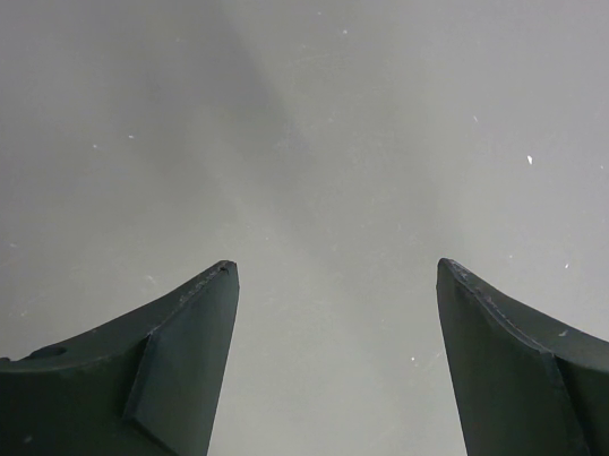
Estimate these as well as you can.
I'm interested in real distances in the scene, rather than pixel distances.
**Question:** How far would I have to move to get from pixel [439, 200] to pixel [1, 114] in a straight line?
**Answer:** 22.1 centimeters

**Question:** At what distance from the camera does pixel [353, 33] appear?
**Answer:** 21.4 centimeters

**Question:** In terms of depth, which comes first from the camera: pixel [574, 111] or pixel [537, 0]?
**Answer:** pixel [537, 0]

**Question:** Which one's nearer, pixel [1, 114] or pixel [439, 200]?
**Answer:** pixel [1, 114]

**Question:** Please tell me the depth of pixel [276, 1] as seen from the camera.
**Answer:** 19.6 centimeters

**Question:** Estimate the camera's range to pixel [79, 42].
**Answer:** 17.5 centimeters

